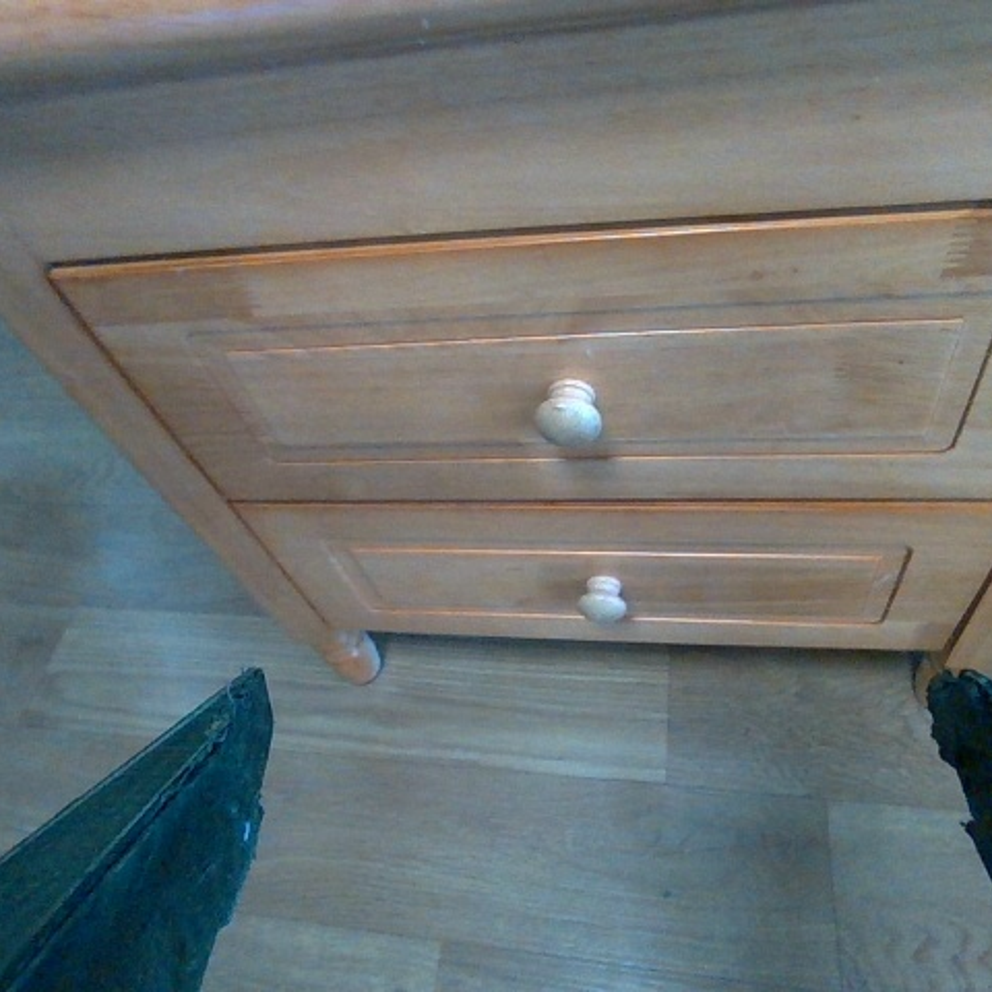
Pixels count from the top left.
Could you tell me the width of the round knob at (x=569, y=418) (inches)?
0.9 in
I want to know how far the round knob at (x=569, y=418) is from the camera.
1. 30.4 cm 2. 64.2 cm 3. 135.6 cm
1.
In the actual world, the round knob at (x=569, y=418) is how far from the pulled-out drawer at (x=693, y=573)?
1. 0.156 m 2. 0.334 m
1.
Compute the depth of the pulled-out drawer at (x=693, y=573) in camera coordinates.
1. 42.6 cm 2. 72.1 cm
1.
